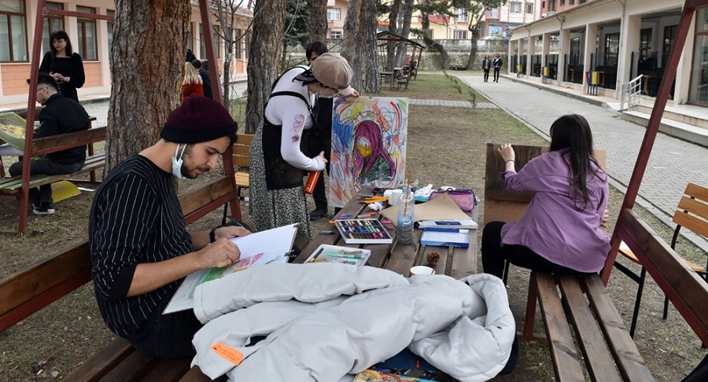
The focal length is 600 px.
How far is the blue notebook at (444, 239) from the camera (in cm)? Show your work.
Edge pixels: (420, 237), (469, 238)
Real size ≈ 28.2 cm
Size in pixels = √((469 - 420)² + (238 - 237)²) = 49 px
Distance from the camera = focal length · real size / size in pixels = 600 · 28.2 / 49 = 345.3 cm
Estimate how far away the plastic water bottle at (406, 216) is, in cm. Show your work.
Edge pixels: (406, 188), (404, 244)
Real size ≈ 31.3 cm
Size in pixels = √((406 - 404)² + (244 - 188)²) = 56 px
Distance from the camera = focal length · real size / size in pixels = 600 · 31.3 / 56 = 335.4 cm
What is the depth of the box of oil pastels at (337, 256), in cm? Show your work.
Edge pixels: (312, 253), (369, 257)
Real size ≈ 28.8 cm
Size in pixels = √((369 - 312)² + (257 - 253)²) = 57 px
Distance from the camera = focal length · real size / size in pixels = 600 · 28.8 / 57 = 303.2 cm
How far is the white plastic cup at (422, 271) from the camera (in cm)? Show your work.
Edge pixels: (410, 271), (434, 269)
Real size ≈ 11.9 cm
Size in pixels = √((434 - 410)² + (271 - 269)²) = 24 px
Distance from the camera = focal length · real size / size in pixels = 600 · 11.9 / 24 = 297.5 cm
